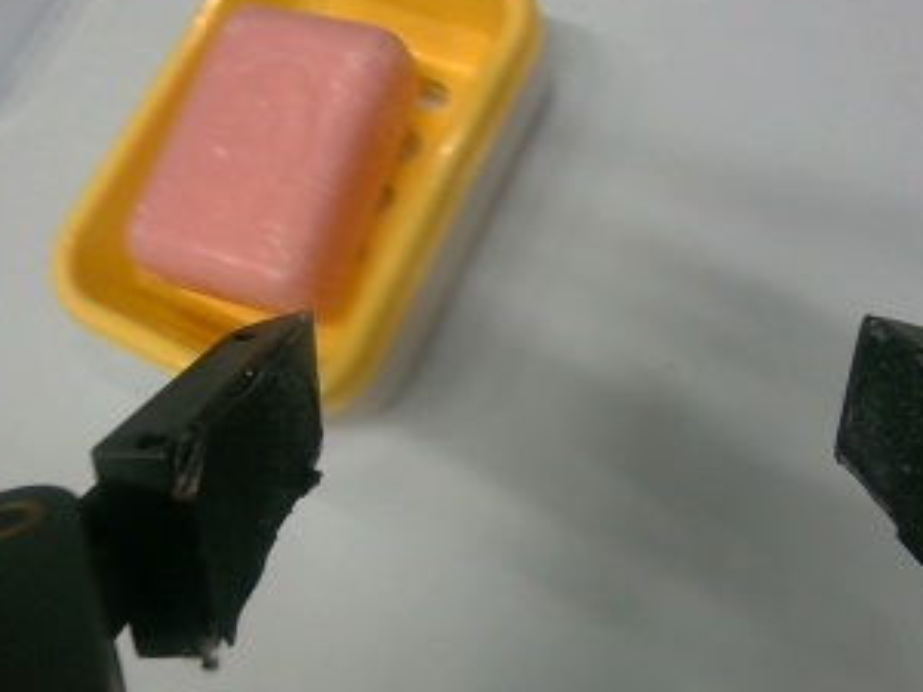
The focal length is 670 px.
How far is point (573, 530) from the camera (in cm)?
16.7
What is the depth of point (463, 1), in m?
0.18
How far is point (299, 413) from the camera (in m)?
0.09
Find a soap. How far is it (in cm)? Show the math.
Location: (272, 155)
Opposite edges: (217, 297), (336, 21)
Span in the image = sqrt((336 - 217)**2 + (297 - 21)**2) = 301 px
Real span ~ 7.6 cm
Depth = focal length * real span / span in the image = 670 * 7.6 / 301 = 16.9 cm
